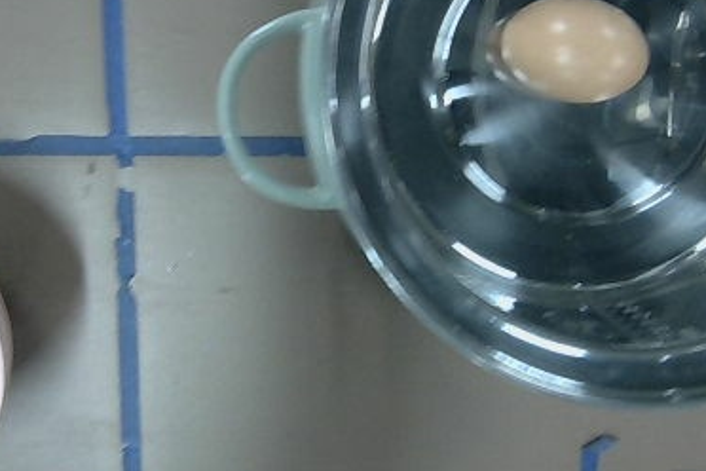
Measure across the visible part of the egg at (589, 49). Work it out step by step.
True span ≈ 6.8 cm
Edge pixels: (498, 49), (648, 49)
Apparent span = 648 − 498 = 150 px
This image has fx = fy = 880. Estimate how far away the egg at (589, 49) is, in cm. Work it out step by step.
Distance from the camera = focal length × true span / apparent span = 880 × 6.8 / 150 = 39.9 cm
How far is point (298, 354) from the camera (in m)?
0.472
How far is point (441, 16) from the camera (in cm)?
41.0
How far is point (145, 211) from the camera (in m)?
0.458
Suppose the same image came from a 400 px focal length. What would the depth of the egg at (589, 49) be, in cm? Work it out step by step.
Distance from the camera = focal length × true span / apparent span = 400 × 6.8 / 150 = 18.1 cm
